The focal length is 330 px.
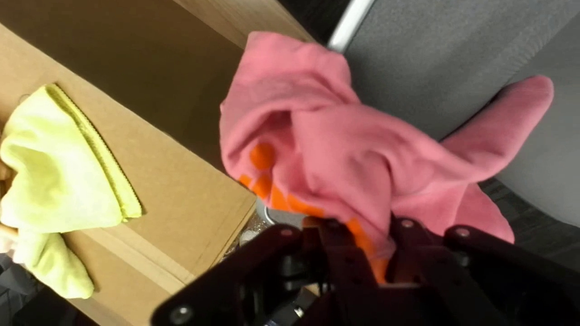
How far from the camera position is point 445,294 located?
83mm

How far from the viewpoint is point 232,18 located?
0.52 metres

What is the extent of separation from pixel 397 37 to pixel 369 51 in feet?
0.04

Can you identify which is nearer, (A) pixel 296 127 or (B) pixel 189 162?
(A) pixel 296 127

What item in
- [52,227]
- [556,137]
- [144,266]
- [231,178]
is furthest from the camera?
[556,137]

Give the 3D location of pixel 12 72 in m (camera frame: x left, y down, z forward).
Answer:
(0.270, -0.090, 0.323)

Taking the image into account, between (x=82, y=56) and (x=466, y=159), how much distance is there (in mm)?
349

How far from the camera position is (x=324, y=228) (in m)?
0.13

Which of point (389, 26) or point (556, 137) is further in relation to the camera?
point (556, 137)

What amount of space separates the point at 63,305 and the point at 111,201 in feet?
7.79

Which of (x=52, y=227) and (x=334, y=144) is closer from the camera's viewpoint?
(x=334, y=144)

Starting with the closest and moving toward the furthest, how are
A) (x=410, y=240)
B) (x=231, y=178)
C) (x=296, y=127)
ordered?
(x=410, y=240), (x=296, y=127), (x=231, y=178)

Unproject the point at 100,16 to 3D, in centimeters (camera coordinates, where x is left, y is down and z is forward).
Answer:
(22.3, -17.4, 39.0)

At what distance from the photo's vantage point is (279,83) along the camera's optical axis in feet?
0.47

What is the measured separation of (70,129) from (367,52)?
0.31 m

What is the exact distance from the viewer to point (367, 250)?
0.421 feet

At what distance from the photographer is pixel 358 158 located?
133 millimetres

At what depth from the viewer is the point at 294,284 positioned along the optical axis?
0.396 feet

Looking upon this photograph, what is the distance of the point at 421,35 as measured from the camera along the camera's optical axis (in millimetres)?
128

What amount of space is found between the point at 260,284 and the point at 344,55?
98 millimetres

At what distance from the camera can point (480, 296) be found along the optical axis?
0.08 metres

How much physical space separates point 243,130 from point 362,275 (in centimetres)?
7.8

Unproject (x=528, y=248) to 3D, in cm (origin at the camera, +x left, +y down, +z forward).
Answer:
(-89.2, 31.3, 124.8)
